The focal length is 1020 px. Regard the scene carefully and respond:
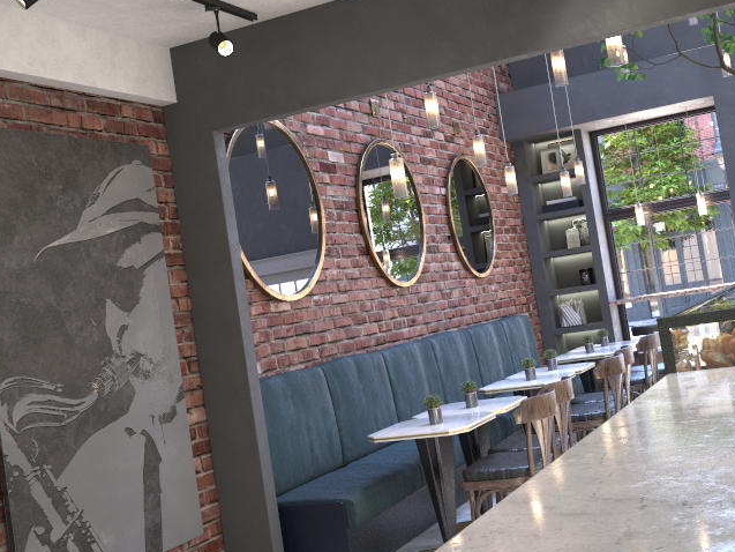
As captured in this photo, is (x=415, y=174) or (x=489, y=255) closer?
(x=415, y=174)

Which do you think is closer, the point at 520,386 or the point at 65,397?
the point at 65,397

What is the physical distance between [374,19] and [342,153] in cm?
251

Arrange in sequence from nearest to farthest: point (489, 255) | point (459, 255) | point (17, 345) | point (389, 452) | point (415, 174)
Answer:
point (17, 345) → point (389, 452) → point (415, 174) → point (459, 255) → point (489, 255)

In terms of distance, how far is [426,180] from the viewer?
8.88 meters

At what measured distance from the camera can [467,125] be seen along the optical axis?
397 inches

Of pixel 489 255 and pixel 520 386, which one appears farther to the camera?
pixel 489 255

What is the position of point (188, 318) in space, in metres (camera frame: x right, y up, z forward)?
(-0.96, -0.22, 5.56)

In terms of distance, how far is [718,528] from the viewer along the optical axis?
1123mm

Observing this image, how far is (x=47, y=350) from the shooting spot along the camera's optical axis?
4.54 meters

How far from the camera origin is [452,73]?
490 cm

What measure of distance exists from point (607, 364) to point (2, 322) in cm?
410

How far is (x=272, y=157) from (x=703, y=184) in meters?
5.97

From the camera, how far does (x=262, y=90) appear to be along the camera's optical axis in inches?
210

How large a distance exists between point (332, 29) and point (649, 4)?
5.19 feet

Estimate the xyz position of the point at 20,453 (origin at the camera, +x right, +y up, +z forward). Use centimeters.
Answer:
(-143, -73, 432)

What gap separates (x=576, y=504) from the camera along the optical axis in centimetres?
136

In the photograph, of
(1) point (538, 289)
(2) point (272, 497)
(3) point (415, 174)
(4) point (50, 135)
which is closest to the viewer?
(4) point (50, 135)

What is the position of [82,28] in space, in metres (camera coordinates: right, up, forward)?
(-1.37, 1.19, 4.97)

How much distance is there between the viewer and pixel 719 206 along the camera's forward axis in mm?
10722

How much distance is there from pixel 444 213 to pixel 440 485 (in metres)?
3.90

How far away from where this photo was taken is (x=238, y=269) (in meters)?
5.50

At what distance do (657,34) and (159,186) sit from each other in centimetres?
721
